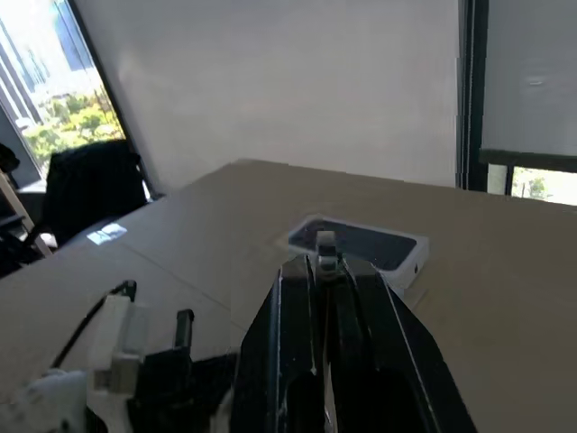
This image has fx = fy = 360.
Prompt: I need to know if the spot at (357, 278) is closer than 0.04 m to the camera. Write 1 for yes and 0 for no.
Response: 0

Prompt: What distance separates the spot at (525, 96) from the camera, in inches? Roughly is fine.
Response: Roughly 24 in.

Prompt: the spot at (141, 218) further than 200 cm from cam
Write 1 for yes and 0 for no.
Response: 0

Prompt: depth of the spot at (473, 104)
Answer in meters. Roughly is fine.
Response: Roughly 0.66 m.

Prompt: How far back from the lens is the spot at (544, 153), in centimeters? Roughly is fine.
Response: Roughly 62 cm.

